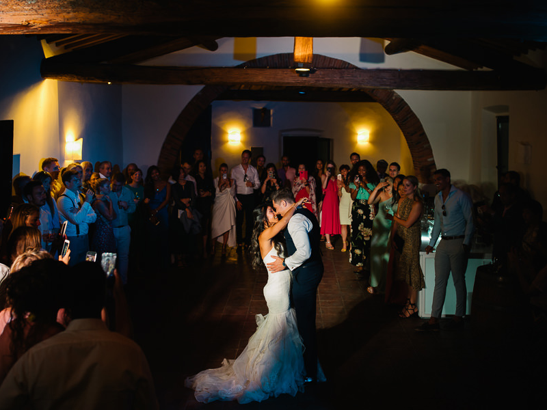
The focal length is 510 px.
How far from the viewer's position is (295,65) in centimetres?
768

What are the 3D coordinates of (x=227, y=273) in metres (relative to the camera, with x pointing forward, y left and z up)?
(7.33, 0.66, -0.99)

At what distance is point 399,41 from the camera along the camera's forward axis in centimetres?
781

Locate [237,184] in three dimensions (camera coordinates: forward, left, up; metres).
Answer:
(8.92, 0.63, 0.35)

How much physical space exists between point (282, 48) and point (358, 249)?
3.63 m

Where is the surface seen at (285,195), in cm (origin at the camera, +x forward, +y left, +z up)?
(383, -9, 7)

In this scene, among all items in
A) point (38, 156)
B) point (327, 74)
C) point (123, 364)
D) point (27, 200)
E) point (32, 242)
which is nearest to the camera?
point (123, 364)

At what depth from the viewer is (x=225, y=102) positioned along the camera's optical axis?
12.9m

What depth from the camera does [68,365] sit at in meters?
1.67

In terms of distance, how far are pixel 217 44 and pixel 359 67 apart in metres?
2.44

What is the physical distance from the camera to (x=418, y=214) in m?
5.32

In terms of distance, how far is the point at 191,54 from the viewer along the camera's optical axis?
845 cm

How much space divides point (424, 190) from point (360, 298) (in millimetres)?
3272

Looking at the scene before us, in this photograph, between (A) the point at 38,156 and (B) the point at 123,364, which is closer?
(B) the point at 123,364

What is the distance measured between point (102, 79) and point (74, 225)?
2429 millimetres

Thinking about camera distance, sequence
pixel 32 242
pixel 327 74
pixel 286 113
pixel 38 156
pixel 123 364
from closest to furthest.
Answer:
pixel 123 364
pixel 32 242
pixel 38 156
pixel 327 74
pixel 286 113

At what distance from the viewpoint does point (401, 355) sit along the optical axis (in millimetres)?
4452

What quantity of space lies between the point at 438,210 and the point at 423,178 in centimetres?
390

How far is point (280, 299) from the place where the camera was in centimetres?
384

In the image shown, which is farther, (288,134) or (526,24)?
(288,134)

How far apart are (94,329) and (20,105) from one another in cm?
463

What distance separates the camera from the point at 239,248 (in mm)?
8983

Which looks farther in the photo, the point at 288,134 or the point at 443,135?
the point at 288,134
